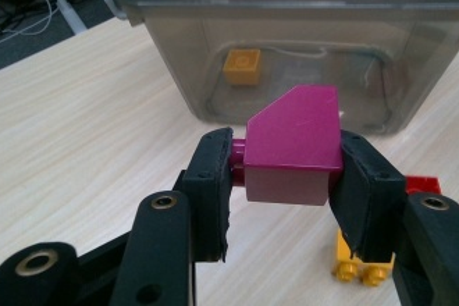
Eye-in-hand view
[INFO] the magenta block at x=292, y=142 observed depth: 4 inches
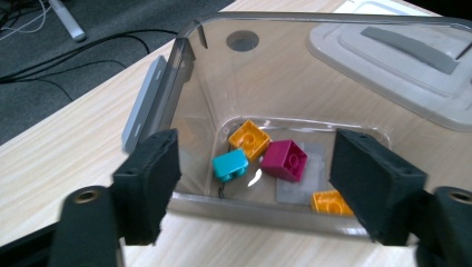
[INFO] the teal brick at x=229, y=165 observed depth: 10 inches
